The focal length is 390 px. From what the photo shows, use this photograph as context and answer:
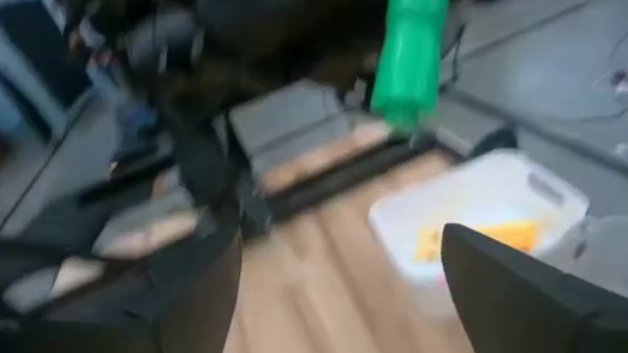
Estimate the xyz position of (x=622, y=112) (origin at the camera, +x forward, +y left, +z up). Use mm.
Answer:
(1921, -1520, 316)

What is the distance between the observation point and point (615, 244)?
1.200ft

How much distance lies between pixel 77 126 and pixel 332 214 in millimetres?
4949

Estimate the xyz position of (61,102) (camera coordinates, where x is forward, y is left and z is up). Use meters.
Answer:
(4.714, 3.114, 0.911)

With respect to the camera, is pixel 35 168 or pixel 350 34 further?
pixel 35 168

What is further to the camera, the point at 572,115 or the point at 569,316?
the point at 572,115

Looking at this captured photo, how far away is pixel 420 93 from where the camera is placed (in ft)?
0.340

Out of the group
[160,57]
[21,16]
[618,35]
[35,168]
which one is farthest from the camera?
[21,16]

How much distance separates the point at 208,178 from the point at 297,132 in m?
2.237

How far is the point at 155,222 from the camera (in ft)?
2.536

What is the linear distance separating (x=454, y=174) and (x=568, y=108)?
202.7cm

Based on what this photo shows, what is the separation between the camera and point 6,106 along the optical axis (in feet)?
14.668

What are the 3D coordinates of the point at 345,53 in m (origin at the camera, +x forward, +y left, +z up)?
(0.157, -0.013, 0.050)

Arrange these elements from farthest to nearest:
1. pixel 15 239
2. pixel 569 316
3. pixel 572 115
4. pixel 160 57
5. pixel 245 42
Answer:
pixel 572 115 > pixel 15 239 > pixel 160 57 > pixel 245 42 > pixel 569 316

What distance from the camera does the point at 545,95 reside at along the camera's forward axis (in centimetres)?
225.9

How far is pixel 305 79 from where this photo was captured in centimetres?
17.9

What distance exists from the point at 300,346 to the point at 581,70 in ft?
8.639

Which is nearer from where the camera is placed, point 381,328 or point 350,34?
point 350,34

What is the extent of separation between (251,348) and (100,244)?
0.486 metres

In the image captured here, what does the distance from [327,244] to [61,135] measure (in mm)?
5024

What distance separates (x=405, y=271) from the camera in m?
0.390

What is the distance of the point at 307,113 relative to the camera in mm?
3001

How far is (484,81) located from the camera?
2640 mm
